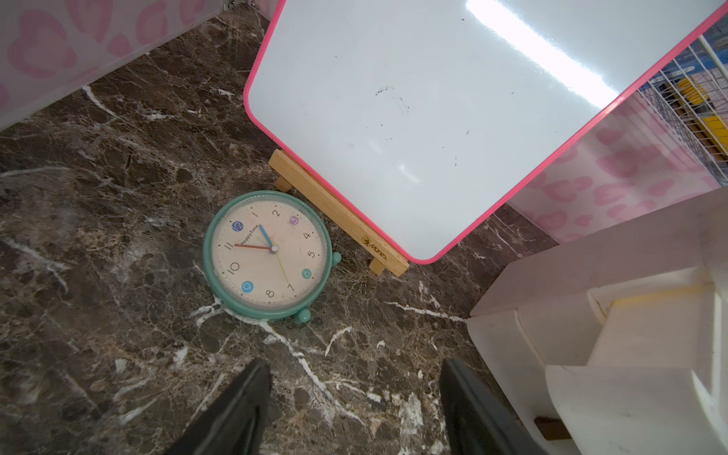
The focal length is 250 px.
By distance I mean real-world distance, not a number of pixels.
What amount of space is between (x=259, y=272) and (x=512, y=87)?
26.4cm

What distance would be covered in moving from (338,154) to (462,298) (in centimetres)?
27.5

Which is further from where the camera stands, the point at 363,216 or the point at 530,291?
the point at 530,291

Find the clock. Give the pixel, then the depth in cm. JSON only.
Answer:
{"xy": [269, 252], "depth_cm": 25.5}

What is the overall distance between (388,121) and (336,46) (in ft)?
0.245

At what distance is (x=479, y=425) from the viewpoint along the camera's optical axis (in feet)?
0.239

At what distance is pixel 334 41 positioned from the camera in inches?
8.72

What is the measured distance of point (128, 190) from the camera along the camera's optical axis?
9.84 inches

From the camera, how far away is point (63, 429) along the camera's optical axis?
175 mm

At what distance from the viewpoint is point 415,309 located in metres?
0.339

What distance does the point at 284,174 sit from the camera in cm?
27.5

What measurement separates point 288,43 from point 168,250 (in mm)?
213

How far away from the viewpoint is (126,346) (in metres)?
0.205

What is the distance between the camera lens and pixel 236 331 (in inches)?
9.55

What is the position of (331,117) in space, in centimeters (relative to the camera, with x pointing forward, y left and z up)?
(25.3, 2.4, 10.1)

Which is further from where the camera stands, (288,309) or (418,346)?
(418,346)

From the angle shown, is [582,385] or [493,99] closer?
[582,385]

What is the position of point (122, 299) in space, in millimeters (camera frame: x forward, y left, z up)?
(216, 197, -58)
